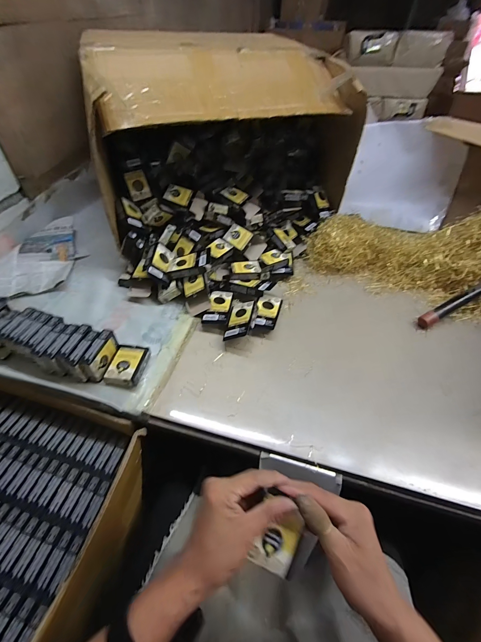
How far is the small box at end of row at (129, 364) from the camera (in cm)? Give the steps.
Edge pixels: (136, 346), (117, 386)
Physical size ≈ 7.6 cm
Apparent size = √((136 − 117)² + (386 − 346)²) = 44 px
Focal length ≈ 280 px
Depth = focal length × physical size / apparent size = 280 × 7.6 / 44 = 48.4 cm
